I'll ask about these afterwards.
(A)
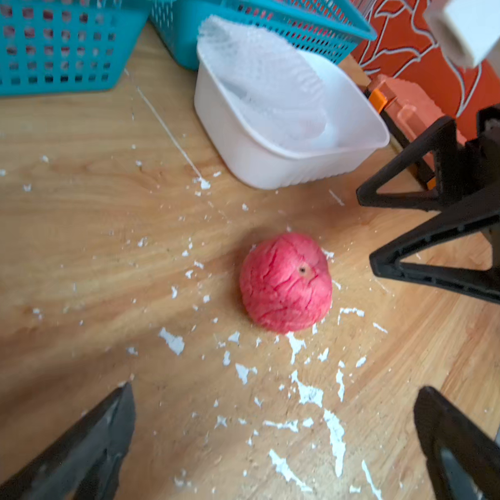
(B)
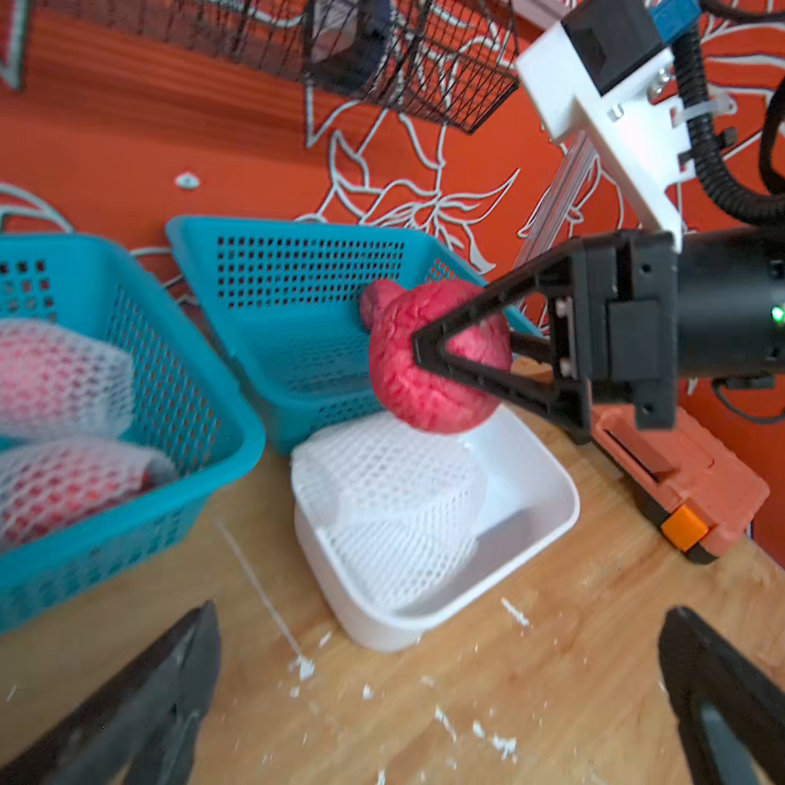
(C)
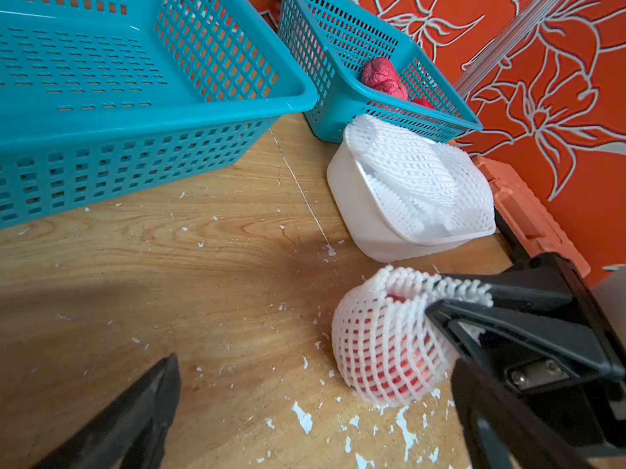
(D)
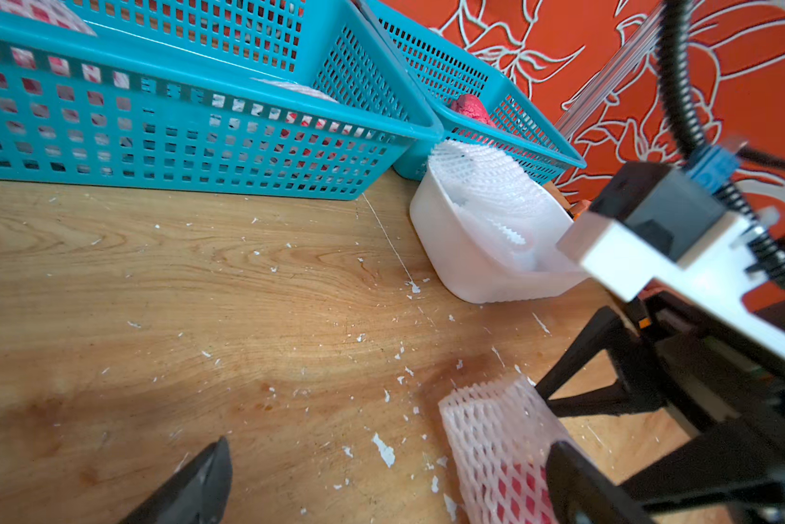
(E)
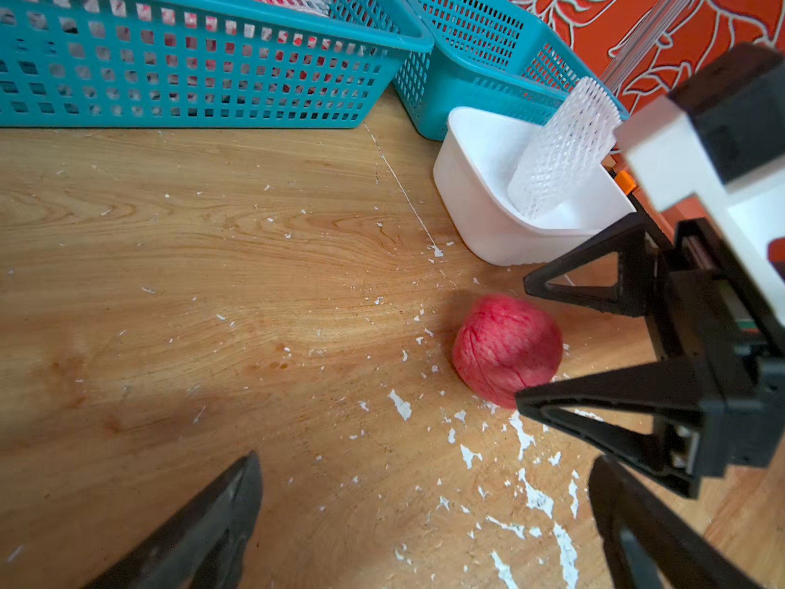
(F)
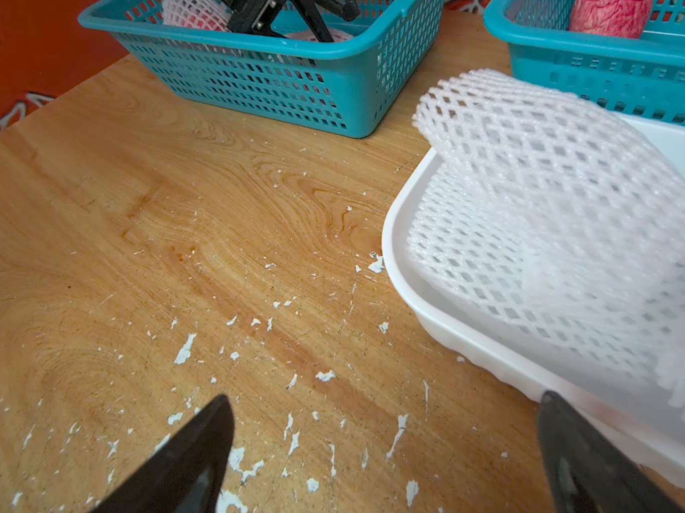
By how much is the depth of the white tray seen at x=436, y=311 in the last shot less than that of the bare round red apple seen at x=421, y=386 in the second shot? 57 mm
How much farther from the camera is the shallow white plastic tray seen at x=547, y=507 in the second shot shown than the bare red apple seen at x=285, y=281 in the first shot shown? 244 mm
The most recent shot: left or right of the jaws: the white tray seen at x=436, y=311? right
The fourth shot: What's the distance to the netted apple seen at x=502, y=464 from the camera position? 190 mm
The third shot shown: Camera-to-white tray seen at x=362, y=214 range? 290 mm
